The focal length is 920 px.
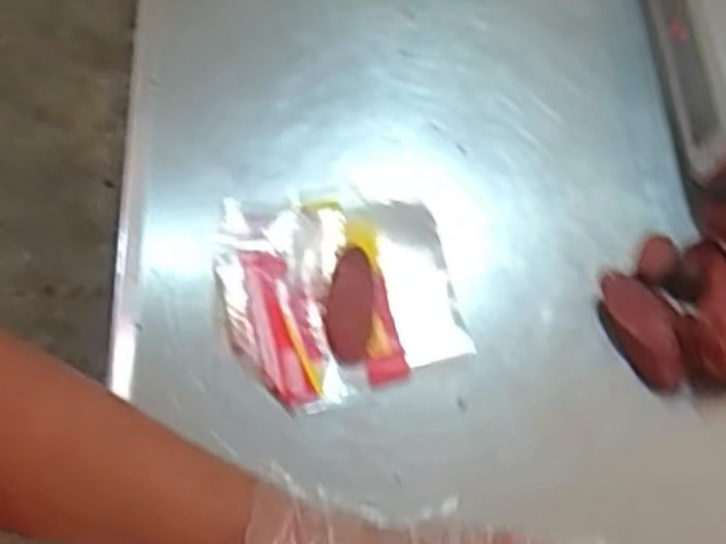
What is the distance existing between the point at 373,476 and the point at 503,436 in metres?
0.103

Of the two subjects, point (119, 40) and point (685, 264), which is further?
point (119, 40)

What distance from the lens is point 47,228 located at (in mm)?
1612

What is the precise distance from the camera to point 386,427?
707mm

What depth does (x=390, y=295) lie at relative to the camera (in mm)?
740

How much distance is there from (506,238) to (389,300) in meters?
0.125

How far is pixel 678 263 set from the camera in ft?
2.453

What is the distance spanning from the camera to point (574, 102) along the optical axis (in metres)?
0.844

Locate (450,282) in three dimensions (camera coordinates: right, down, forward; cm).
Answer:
(7.2, 0.8, 75.7)

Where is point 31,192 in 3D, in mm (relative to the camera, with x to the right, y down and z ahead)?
(-585, -140, 1647)

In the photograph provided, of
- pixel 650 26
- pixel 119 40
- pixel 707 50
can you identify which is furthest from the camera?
pixel 119 40

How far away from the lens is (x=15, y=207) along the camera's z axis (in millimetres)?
1630

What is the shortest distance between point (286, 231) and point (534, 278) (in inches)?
8.35

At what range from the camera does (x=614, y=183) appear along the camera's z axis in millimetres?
811

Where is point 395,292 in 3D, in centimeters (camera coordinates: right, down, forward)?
(2.6, 1.7, 74.1)

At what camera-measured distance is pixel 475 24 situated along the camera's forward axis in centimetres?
88.7

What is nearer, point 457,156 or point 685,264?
point 685,264

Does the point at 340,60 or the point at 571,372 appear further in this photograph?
the point at 340,60

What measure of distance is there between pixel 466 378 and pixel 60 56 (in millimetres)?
1413

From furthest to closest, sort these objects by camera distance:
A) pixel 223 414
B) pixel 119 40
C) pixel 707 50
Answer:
pixel 119 40
pixel 707 50
pixel 223 414

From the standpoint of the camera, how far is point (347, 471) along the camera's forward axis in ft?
2.257

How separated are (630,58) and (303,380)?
0.443 meters

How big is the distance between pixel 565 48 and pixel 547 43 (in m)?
0.017
